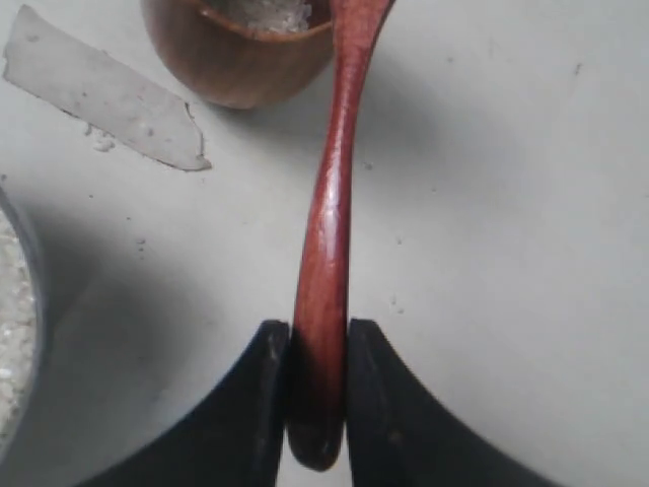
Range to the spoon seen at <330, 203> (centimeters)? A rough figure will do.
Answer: roughly 11 centimeters
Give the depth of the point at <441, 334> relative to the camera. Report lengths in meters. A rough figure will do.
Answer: roughly 0.25 meters
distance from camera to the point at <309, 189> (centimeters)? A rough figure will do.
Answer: roughly 23 centimeters
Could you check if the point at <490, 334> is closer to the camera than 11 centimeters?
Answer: no
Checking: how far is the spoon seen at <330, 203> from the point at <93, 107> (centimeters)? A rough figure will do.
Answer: roughly 13 centimeters
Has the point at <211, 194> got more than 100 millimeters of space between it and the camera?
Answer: yes
